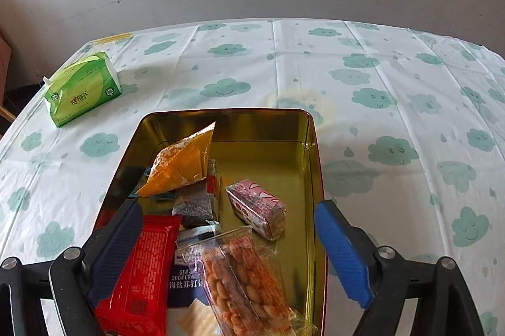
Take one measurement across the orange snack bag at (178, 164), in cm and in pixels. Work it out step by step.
True size: about 3.7 cm
Endpoints: (169, 145), (189, 184)
Apparent size = sqrt((189 - 169)^2 + (184 - 145)^2) = 44 px
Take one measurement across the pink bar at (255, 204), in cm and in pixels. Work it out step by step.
True size: about 5.7 cm
Endpoints: (231, 184), (284, 229)
Apparent size = sqrt((284 - 231)^2 + (229 - 184)^2) = 70 px
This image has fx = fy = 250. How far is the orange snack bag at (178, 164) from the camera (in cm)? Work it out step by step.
Depth = focal length * true size / apparent size = 250 * 3.7 / 44 = 21.0 cm
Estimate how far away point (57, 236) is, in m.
0.217
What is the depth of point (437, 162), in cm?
21.0
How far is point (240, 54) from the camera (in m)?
0.408
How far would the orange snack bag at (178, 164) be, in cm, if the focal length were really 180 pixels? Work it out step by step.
Depth = focal length * true size / apparent size = 180 * 3.7 / 44 = 15.1 cm
